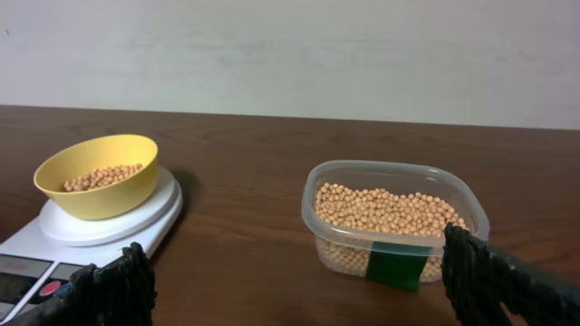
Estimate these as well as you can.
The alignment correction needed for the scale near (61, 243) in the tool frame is 228 mm left and 124 mm down.
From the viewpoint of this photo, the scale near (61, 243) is 292 mm away.
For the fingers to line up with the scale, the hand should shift 228 mm left.
